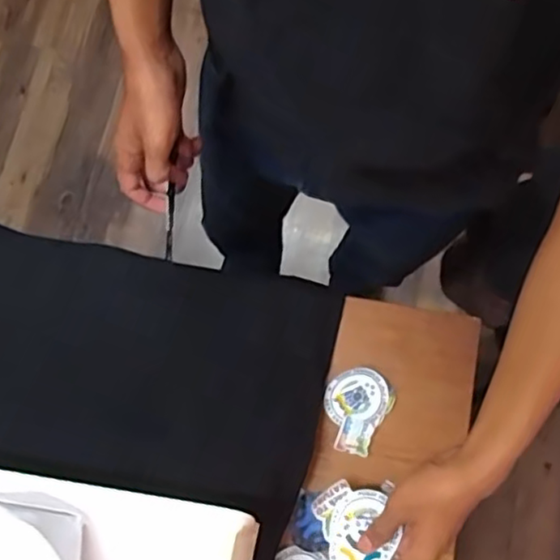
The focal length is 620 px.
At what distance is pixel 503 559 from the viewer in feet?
4.442

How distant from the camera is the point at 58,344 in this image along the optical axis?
0.682m

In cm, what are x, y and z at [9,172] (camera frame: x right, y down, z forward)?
(-67.1, -26.8, 165.8)

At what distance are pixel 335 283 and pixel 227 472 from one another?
84.6 centimetres

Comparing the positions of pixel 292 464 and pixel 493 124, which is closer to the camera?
pixel 493 124

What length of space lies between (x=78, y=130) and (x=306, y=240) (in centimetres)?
66.6

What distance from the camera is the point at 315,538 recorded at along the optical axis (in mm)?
624

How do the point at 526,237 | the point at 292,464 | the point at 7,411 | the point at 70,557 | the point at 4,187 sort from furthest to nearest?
the point at 4,187 > the point at 526,237 > the point at 7,411 > the point at 292,464 > the point at 70,557

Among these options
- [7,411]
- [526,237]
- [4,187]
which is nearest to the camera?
[7,411]

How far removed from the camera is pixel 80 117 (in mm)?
1691

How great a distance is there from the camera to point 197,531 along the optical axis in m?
0.489

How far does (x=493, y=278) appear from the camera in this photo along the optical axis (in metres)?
0.838

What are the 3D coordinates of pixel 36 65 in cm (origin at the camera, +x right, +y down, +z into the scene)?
(-63.7, -56.7, 175.0)

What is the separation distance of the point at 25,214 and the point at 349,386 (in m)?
1.226

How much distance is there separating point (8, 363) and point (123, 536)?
267 mm

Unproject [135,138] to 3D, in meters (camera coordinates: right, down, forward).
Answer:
(-0.123, -0.123, 0.567)

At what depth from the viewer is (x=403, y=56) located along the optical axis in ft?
1.306

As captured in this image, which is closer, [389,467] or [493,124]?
[493,124]

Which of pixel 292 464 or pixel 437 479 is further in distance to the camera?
pixel 292 464

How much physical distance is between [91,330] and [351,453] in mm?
310

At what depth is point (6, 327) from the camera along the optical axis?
0.688m

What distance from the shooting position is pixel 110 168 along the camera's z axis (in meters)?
1.654

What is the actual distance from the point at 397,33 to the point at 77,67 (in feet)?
5.028
